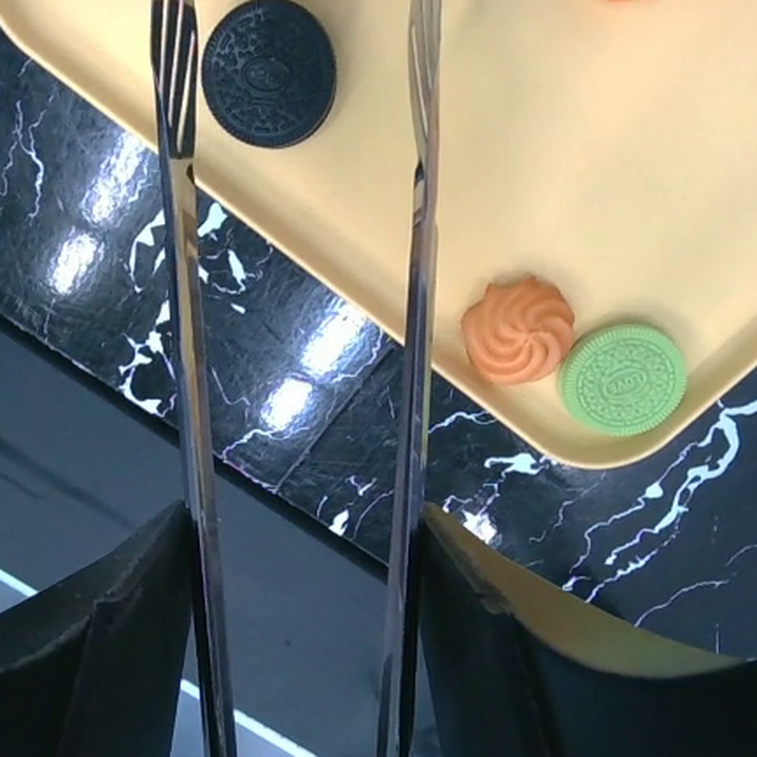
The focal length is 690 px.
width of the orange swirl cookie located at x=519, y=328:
0.040 meters
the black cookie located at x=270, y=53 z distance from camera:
0.226 meters
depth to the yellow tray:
0.233 meters
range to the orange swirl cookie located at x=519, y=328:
0.252 meters
